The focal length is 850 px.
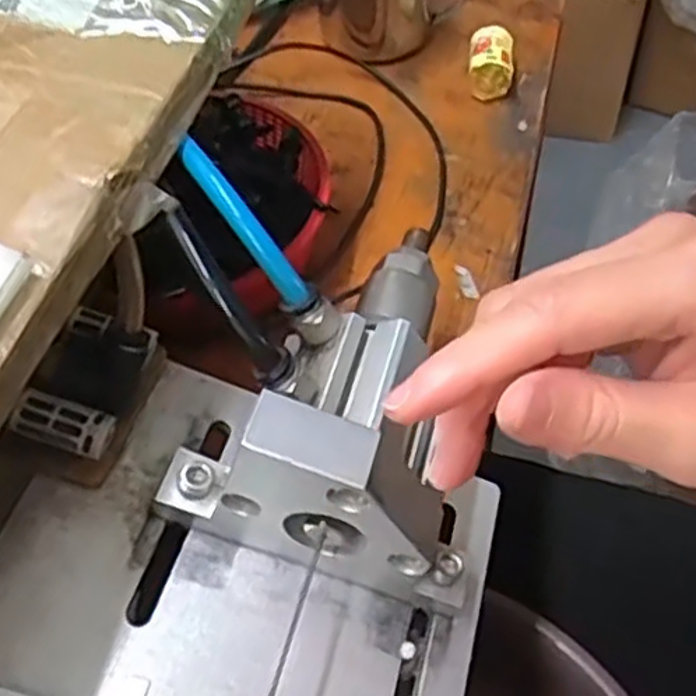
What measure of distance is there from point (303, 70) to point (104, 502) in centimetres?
31.5

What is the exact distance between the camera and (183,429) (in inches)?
12.21

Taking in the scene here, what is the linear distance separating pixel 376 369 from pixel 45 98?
133mm

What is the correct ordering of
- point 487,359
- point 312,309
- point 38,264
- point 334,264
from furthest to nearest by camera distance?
point 334,264, point 312,309, point 38,264, point 487,359

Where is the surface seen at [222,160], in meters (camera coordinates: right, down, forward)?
(-0.058, -0.088, 0.404)

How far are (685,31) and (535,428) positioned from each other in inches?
54.00

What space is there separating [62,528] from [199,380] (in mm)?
70

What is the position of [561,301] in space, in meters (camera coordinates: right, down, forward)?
(0.046, -0.010, 0.181)

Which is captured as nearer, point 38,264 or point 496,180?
point 38,264

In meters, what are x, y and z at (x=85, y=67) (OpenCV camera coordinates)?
(-0.084, -0.091, 0.282)

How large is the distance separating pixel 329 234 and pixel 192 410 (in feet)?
0.501

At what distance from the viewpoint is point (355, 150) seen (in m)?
0.470

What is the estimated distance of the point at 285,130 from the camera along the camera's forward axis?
0.412 meters

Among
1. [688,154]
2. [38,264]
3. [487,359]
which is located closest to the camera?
[487,359]

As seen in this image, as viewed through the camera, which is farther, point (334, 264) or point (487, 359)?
point (334, 264)

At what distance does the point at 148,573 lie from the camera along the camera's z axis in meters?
0.281

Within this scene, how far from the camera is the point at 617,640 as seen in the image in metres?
0.461

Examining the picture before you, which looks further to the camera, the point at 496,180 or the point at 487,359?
the point at 496,180

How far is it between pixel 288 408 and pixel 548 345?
91 mm

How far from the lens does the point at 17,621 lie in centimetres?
26.6

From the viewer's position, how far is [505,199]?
0.443m

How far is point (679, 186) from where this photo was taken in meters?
0.844

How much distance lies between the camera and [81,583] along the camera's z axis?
0.906ft
